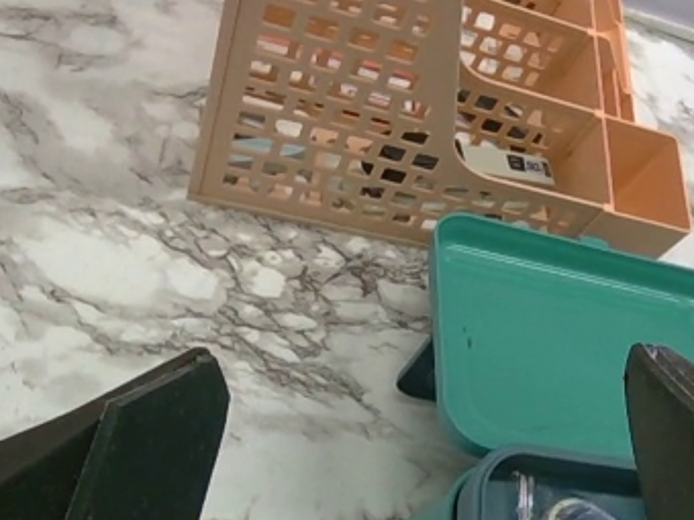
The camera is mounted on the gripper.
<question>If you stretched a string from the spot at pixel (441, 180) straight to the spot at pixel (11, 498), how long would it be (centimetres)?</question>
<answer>It's about 41.8 centimetres.</answer>
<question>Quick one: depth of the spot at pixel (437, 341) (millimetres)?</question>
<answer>Somewhere near 407 millimetres.</answer>
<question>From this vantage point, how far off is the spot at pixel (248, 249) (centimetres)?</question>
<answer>51.8 centimetres from the camera.</answer>
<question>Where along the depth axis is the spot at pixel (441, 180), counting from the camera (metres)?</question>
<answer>Around 0.486 metres.</answer>
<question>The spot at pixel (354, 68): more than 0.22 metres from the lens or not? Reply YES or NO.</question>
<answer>YES.</answer>
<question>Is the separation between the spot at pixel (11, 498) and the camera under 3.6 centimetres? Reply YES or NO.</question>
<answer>NO.</answer>
